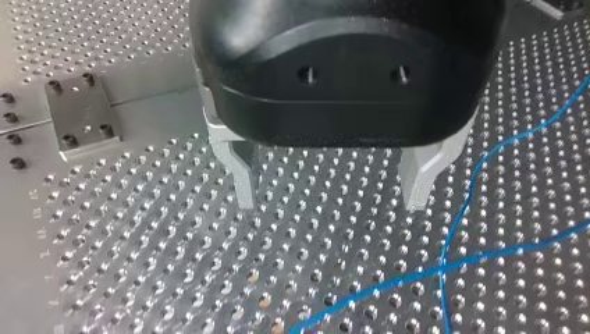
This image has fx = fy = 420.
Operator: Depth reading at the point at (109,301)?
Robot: The point at (109,301) sits about 27.9 cm away.
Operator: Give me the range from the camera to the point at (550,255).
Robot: That's 32.4 cm.
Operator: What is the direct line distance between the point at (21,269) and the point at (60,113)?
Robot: Close to 15.3 cm.
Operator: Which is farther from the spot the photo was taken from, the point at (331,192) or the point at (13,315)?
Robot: Looks like the point at (331,192).
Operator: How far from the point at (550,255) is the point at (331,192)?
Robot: roughly 17.3 cm
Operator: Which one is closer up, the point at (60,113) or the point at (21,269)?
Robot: It's the point at (21,269).
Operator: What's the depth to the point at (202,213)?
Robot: Depth: 32.8 cm.
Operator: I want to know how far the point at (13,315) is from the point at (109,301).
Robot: I get 5.9 cm.
